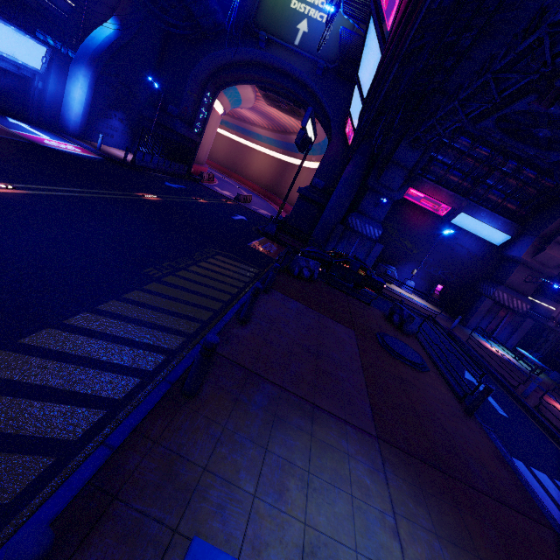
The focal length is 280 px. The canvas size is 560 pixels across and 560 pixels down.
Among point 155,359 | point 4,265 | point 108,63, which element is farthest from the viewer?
point 108,63

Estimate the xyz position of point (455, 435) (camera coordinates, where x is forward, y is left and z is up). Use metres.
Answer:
(6.89, -4.32, -3.82)

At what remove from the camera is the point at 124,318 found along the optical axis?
18.3 feet

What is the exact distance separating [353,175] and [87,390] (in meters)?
22.0

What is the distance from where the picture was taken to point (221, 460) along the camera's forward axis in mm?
3680

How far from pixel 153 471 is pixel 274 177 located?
55.0 meters

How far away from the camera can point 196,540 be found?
7.27 feet

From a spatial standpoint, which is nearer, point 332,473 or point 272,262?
point 332,473

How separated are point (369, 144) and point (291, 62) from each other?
8.97 metres

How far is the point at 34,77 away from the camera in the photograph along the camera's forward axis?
708 inches

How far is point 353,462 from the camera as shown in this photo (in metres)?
4.65

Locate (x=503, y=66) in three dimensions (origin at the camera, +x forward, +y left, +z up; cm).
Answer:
(933, -745, 713)

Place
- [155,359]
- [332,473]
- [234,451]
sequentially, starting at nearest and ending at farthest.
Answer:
[234,451], [332,473], [155,359]

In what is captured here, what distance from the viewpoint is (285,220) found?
30.9m

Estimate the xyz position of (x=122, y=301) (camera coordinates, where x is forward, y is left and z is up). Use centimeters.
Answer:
(605, 340, -46)

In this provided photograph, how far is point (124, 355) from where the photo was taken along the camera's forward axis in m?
4.76

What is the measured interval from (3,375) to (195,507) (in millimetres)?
2961

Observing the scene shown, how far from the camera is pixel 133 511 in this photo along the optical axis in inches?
110

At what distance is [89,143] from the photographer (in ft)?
66.3

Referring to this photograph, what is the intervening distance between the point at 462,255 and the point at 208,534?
27.9 metres

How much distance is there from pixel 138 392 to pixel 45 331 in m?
1.85

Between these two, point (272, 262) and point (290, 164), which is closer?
point (272, 262)

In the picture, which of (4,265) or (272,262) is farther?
(272,262)
